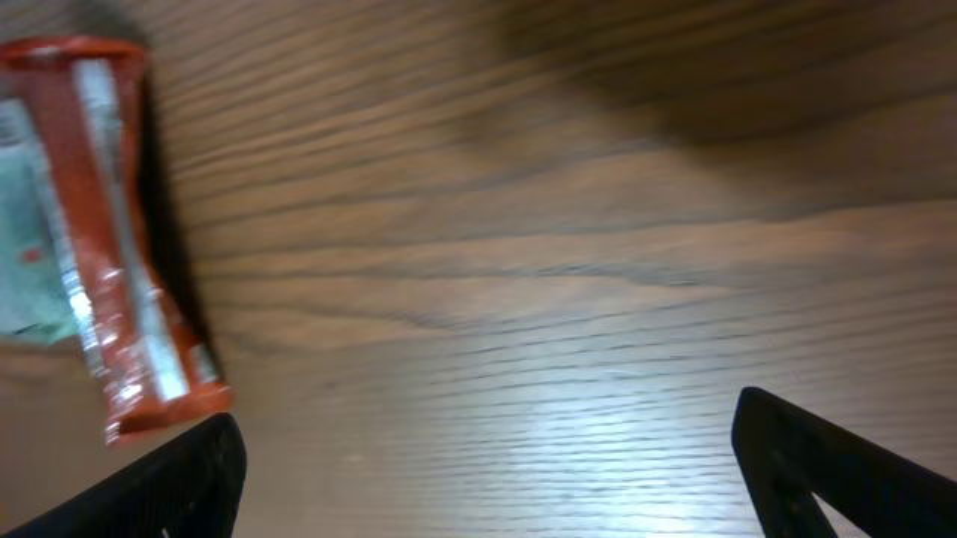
> The gripper tips — how far from the orange wrapper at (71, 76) in millimeters?
213 mm
> Left or right of the gripper: the pale green packet?
Left
> How far away along the pointing direction is the pale green packet from the gripper fingertips in millimeters?
107 mm
